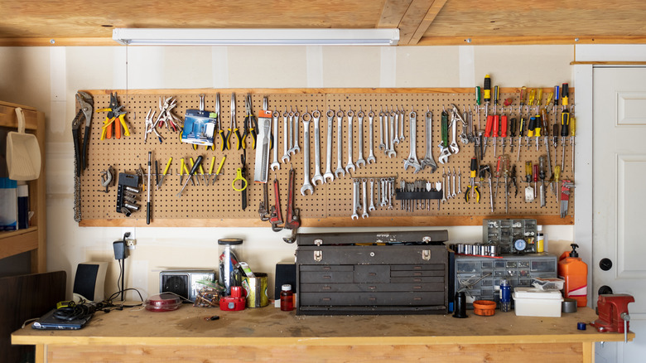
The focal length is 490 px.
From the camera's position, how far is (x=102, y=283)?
252cm

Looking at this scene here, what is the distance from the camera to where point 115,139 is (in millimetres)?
2576

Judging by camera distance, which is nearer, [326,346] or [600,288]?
[326,346]

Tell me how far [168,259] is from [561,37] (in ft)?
7.81

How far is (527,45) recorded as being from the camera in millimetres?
2602

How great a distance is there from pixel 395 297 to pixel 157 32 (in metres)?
1.71

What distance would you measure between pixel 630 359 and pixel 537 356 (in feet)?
3.00

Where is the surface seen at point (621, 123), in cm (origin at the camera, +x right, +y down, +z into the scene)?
(158, -31, 260)

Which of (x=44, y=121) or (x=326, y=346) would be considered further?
(x=44, y=121)

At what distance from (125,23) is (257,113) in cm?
75

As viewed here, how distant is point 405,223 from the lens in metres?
2.58

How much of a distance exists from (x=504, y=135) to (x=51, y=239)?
2.45 m

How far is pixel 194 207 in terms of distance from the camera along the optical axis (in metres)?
2.58

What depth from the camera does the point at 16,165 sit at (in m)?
2.24

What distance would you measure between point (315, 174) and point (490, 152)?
924 mm

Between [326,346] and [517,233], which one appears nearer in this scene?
[326,346]

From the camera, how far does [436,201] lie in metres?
2.59

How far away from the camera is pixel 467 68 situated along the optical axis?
8.51 ft

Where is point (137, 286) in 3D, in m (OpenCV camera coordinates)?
(-0.99, 0.56, 2.61)

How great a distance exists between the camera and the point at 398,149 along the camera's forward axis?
8.48 ft

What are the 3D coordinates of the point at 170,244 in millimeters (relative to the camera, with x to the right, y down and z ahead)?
(-809, 336, 2605)
